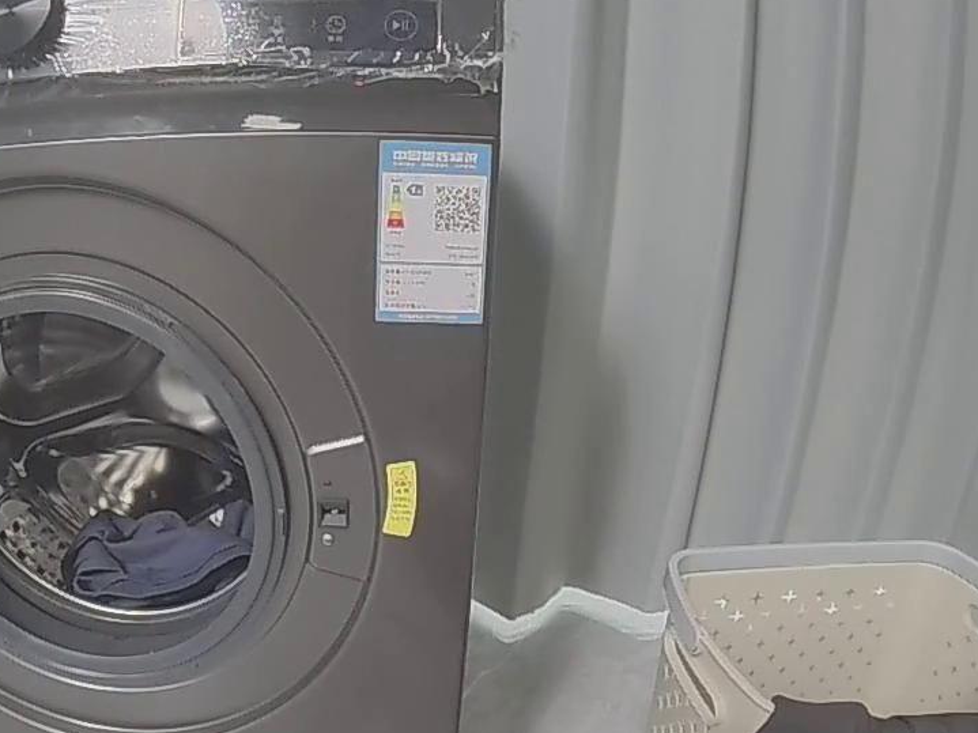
Q: Which lies at a shorter distance from the camera: the white label near (435, 189) or the dark blue garment near (163, 552)? Answer in a sentence.
A: Of the white label near (435, 189) and the dark blue garment near (163, 552), the shallower in depth is the white label.
Q: For my lab report, what is the width of the white label near (435, 189)? Round it. Answer in a sentence.
A: To fit around the white label near (435, 189), the fingers should spread 0.07 m.
Q: Give an estimate of the overall length of the white label near (435, 189). Round it. Answer in a sentence.
A: The real-world length of the white label near (435, 189) comes to approximately 0.11 m.
